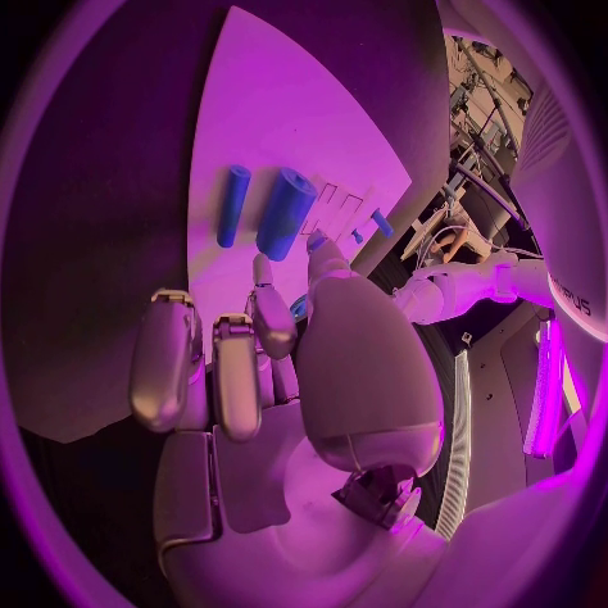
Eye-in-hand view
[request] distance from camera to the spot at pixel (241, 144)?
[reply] 86mm.
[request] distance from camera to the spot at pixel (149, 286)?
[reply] 112mm.
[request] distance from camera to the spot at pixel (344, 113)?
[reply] 106mm.
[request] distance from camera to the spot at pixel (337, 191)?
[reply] 158mm.
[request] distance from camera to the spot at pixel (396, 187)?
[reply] 268mm.
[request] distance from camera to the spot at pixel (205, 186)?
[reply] 91mm.
